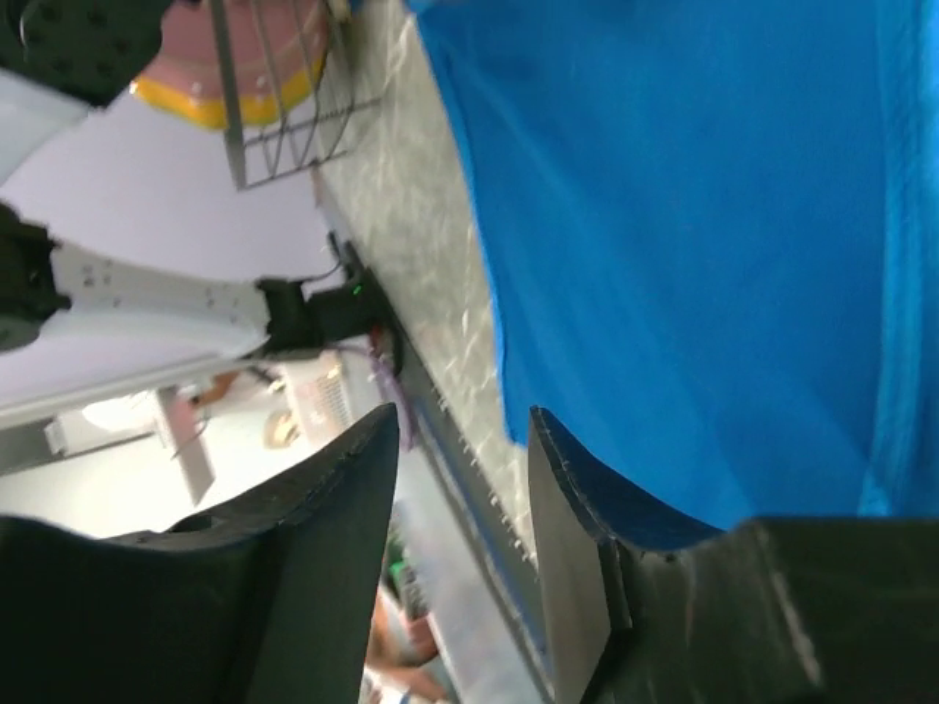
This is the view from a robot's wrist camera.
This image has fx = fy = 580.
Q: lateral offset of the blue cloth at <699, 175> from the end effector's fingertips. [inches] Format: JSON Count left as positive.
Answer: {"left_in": -2.6}
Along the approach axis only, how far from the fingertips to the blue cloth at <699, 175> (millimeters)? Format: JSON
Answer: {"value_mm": 63}
